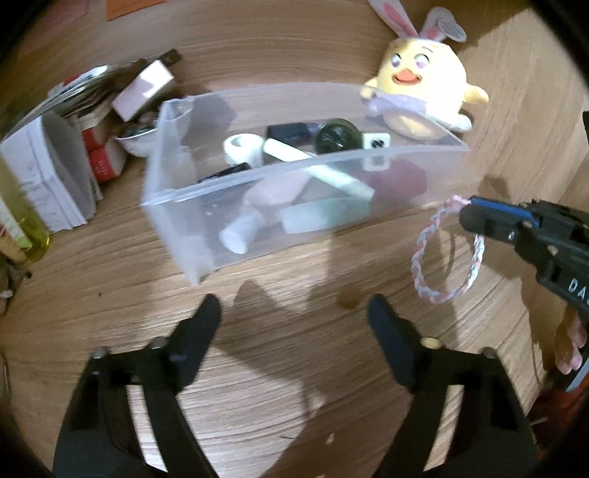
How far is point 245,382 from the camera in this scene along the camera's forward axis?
0.106 meters

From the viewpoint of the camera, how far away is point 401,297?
0.143 meters

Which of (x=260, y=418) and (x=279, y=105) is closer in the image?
(x=260, y=418)

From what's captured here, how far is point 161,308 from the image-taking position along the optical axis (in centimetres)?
12.8

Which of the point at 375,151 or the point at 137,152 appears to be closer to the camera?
the point at 375,151

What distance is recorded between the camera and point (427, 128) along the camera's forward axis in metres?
0.193

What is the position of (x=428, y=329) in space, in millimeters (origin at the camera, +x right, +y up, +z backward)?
(94, -64, -127)

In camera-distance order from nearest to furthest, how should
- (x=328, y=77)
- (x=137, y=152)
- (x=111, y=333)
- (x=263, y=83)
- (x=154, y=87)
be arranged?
1. (x=111, y=333)
2. (x=154, y=87)
3. (x=137, y=152)
4. (x=263, y=83)
5. (x=328, y=77)

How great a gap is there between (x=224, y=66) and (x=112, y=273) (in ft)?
0.947

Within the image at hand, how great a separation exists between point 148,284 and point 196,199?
0.305 feet

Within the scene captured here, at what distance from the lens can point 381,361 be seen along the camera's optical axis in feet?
0.379

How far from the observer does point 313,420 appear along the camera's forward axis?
3.68 inches

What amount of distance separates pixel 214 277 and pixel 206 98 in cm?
17.3

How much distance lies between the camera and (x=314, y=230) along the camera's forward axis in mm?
162

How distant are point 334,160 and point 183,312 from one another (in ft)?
0.424

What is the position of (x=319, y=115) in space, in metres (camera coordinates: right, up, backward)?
(0.032, 0.151, -0.250)

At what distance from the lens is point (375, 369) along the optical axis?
112 mm

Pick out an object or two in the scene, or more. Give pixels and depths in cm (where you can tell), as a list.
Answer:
- desk [295,368]: 11.3 cm
- bracelet [423,257]
